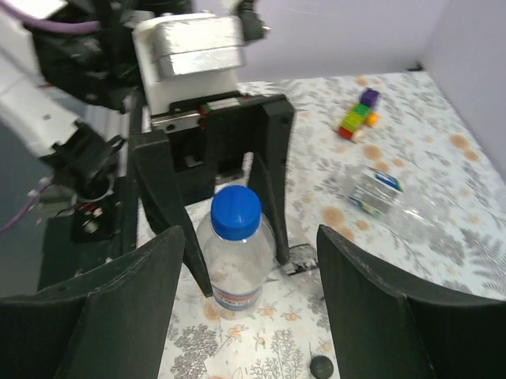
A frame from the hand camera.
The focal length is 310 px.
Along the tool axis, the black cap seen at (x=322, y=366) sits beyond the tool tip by 0.7 centimetres.
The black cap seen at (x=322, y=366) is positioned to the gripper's right.
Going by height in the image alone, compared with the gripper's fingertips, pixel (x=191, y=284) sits lower.
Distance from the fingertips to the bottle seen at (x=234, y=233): 3.1 centimetres.
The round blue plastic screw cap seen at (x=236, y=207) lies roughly 3.4 centimetres from the fingertips.
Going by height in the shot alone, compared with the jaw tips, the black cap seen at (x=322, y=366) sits lower.
